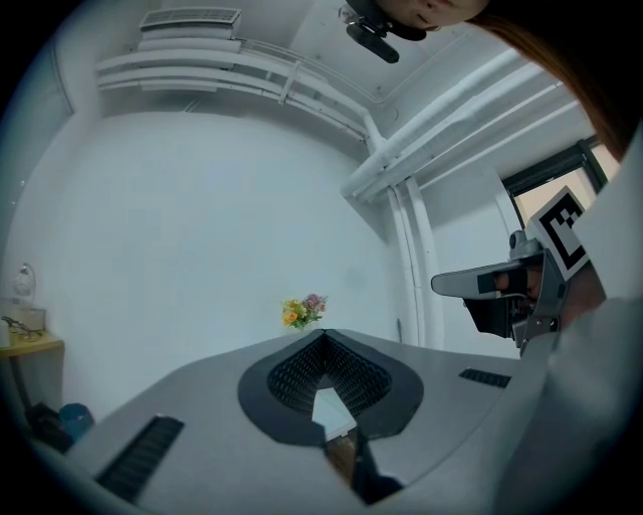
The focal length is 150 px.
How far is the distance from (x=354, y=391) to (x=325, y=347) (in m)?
0.04

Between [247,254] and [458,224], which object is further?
[458,224]

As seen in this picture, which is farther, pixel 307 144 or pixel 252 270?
pixel 307 144

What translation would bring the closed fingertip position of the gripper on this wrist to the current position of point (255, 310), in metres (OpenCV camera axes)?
(-0.377, 0.244, 0.661)

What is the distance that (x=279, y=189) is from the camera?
1035 mm

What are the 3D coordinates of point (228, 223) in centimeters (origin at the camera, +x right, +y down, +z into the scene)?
(-55.9, -19.5, 80.8)

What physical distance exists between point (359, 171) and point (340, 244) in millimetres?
632

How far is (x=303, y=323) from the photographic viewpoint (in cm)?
65.8

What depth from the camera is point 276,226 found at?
0.96 metres

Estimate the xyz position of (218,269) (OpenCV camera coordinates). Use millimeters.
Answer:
(-564, 68, 727)

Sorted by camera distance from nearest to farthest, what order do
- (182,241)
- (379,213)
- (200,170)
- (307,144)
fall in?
(182,241) < (200,170) < (307,144) < (379,213)

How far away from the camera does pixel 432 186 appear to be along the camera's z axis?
1142 mm

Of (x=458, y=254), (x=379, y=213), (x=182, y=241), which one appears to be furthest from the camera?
(x=379, y=213)

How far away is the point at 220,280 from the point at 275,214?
0.54 meters

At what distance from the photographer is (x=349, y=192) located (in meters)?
1.33

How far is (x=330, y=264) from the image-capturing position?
3.571ft

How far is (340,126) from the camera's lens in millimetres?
1255

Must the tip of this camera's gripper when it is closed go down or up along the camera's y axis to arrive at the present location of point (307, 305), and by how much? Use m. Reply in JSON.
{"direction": "down", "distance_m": 0.174}

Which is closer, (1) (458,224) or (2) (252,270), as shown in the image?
(2) (252,270)

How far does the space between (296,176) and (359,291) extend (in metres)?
1.05

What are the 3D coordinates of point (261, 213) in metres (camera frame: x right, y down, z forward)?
(-0.396, -0.278, 0.926)

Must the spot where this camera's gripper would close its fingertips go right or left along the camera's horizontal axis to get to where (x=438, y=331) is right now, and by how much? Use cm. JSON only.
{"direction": "right", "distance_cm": 73.6}

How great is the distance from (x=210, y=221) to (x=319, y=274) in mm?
762

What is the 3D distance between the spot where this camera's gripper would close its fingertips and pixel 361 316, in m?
1.12

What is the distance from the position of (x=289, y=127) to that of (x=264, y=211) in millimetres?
1095

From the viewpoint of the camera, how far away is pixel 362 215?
1413mm

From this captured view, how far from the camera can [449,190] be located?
1014mm
